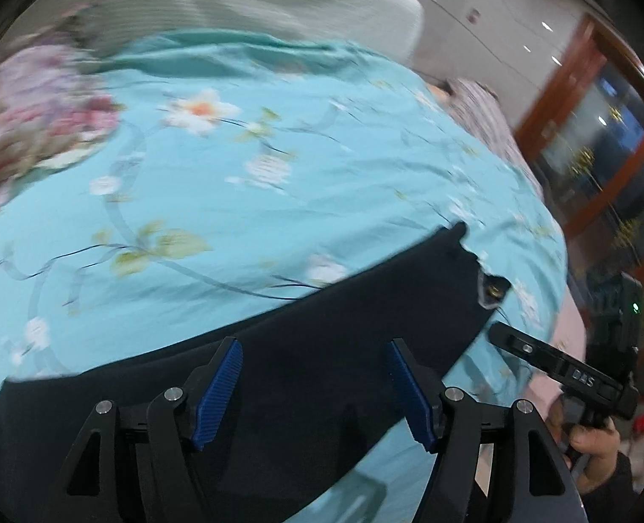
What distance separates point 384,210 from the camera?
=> 274 mm
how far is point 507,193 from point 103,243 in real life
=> 624 mm
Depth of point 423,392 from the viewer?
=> 77 mm
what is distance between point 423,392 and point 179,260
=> 189 mm
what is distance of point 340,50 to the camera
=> 452 mm
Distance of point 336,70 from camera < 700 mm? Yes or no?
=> yes
